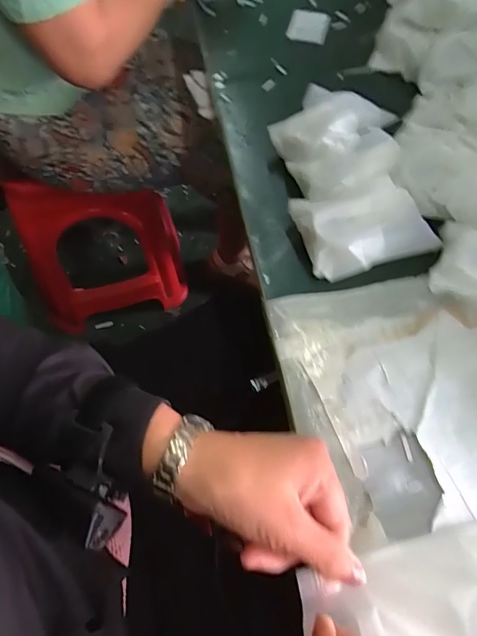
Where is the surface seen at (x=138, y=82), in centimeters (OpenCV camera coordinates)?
(-16.6, -39.0, 73.5)

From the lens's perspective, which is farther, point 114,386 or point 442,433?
point 442,433

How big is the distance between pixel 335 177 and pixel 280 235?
0.075 meters

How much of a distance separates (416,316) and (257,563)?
0.794ft

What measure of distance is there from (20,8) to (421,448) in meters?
0.578

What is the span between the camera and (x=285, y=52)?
58.2cm

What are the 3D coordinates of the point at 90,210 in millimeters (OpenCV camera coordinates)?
(-291, -212, 874)

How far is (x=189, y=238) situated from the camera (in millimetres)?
1406

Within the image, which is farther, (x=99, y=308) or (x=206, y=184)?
(x=99, y=308)

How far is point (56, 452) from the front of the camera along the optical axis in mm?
303

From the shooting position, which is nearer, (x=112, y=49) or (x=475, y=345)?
(x=475, y=345)

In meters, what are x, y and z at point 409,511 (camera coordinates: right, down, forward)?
(0.122, 0.139, 0.317)

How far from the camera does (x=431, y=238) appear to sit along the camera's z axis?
1.379 feet

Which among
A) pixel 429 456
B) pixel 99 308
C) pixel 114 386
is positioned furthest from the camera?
pixel 99 308

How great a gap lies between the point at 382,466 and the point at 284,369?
0.106 metres

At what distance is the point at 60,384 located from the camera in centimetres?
28.6

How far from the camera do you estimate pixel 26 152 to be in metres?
0.699

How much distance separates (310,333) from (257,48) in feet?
1.372

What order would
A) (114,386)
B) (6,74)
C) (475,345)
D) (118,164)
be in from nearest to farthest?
(114,386), (475,345), (6,74), (118,164)

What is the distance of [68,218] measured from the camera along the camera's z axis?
2.870 ft

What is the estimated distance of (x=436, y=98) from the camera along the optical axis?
47.9cm

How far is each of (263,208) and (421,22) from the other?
32.6 centimetres

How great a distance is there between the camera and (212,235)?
4.646ft
